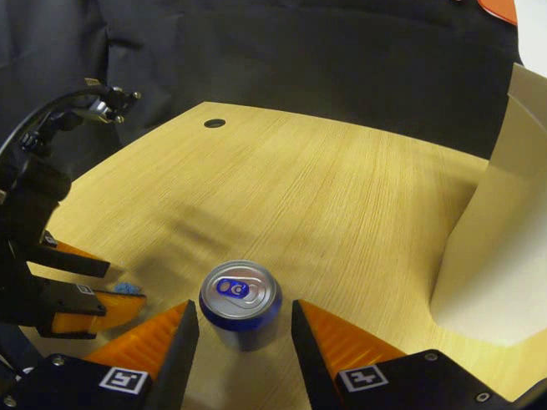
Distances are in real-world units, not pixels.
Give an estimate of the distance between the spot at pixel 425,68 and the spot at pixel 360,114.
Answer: 8.8 in
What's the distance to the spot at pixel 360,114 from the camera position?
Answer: 23.6 in
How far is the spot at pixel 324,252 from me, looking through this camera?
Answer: 13.2 in
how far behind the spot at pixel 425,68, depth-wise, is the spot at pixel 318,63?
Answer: 4.7 in
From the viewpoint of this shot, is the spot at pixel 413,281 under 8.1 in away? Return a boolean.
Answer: false
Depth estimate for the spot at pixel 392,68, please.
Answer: 17.7 in
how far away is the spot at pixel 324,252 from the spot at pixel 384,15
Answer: 19.4 in
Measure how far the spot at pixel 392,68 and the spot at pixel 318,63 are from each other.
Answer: 6.8 in
